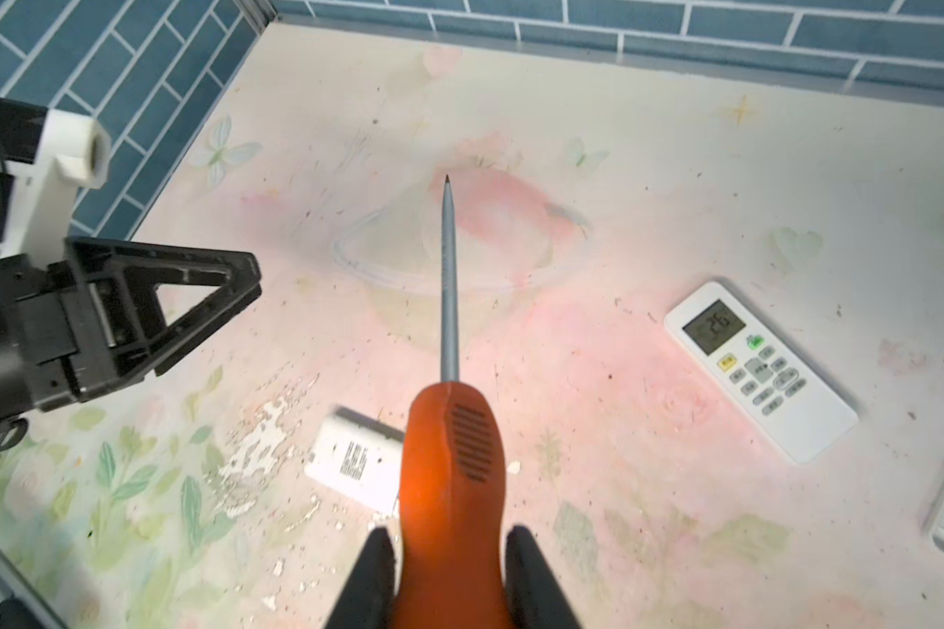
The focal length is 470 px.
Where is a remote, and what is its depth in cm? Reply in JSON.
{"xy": [779, 393], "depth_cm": 33.9}
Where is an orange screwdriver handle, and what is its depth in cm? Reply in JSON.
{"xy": [448, 625], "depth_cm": 6.6}
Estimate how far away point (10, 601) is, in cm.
46.1
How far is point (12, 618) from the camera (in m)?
0.454
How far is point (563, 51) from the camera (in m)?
0.543
